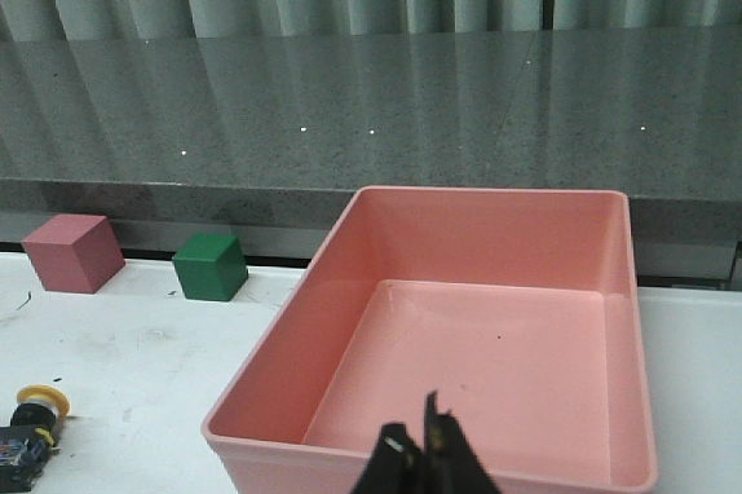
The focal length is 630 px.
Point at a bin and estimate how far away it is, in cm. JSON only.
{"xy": [299, 349], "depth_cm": 45.9}
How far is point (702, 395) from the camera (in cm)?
48.2
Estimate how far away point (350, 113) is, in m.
0.796
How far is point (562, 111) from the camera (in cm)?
74.0
